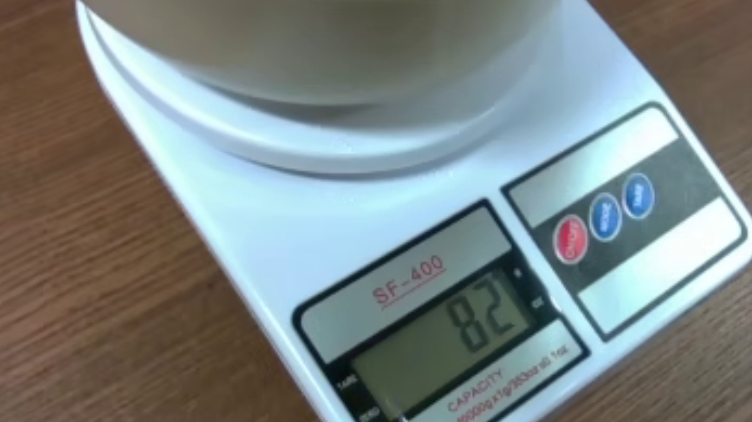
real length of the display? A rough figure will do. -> 50 mm
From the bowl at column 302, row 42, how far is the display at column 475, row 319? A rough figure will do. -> 90 mm
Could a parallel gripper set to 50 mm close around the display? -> yes
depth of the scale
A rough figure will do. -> 205 mm
